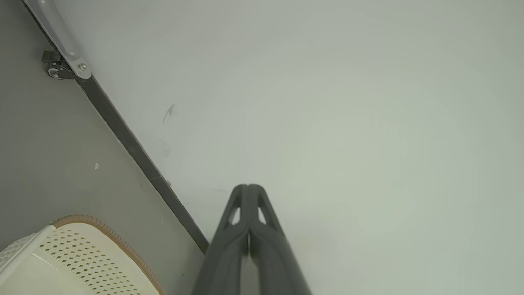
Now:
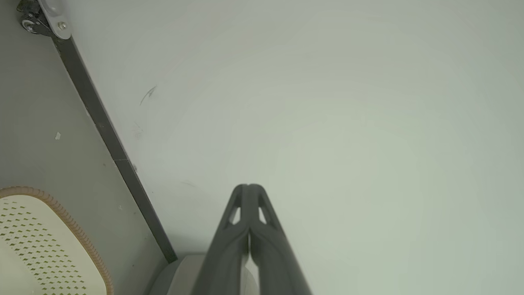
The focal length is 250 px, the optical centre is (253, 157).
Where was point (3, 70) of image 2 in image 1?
[40, 117]
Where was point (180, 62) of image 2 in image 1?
[192, 77]
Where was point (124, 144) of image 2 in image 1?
[156, 163]
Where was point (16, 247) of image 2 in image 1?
[77, 270]
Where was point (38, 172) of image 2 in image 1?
[85, 201]
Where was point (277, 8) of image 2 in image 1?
[272, 6]
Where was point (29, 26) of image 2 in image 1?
[55, 74]
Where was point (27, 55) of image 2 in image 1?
[57, 99]
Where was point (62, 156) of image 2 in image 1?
[104, 184]
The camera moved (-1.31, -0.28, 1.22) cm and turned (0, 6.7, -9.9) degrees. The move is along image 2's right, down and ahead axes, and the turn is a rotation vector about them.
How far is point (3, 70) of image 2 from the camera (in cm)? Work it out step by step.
Match in image 1: (40, 117)
Lens distortion: too large to triangulate
Estimated depth: about 42.1 cm
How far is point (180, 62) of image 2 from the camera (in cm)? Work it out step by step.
Match in image 1: (192, 77)
Lens distortion: small
Corrected for the turn = (192, 77) rotated by (0, -6.7, 9.9) degrees = (176, 62)
Parallax in x = 176 - 180 = -4 px, too small to triangulate
Estimated depth: about 52.1 cm
